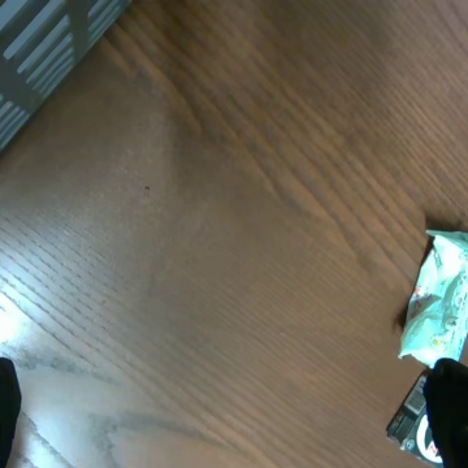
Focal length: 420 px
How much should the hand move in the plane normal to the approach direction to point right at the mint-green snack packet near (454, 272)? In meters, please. In the gripper's own frame, pointing the fingers straight at the mint-green snack packet near (454, 272) calls for a shift of 0.188 m to the right and 0.101 m down.
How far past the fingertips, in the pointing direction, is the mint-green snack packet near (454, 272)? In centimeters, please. Looks like 21.7 cm.
